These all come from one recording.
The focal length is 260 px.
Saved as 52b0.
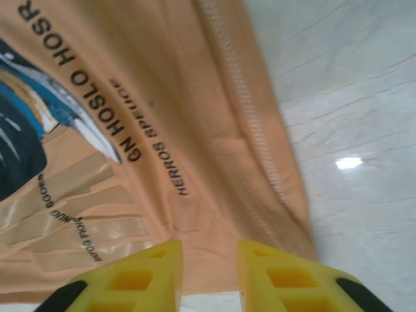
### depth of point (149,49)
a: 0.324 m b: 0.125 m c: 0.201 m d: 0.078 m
b

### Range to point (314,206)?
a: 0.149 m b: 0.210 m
a

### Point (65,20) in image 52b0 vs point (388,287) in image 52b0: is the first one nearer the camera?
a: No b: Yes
b

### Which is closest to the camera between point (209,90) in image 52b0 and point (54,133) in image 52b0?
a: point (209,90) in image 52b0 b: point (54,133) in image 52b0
a

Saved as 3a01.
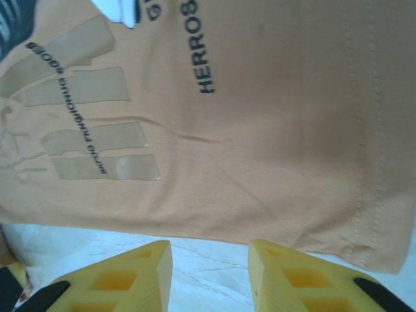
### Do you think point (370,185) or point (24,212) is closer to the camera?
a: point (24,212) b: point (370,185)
b

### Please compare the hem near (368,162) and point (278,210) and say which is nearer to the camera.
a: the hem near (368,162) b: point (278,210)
a

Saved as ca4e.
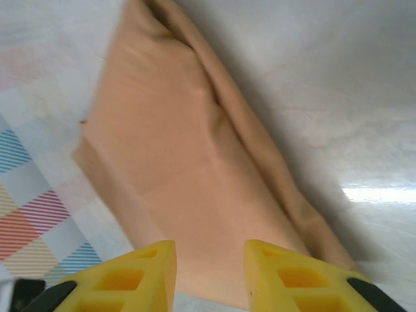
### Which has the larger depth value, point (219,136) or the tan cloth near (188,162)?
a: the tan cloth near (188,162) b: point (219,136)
a

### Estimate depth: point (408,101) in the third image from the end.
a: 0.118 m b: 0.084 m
a

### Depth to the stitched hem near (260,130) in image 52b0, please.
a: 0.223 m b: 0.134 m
b

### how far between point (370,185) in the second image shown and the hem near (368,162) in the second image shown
0.010 m

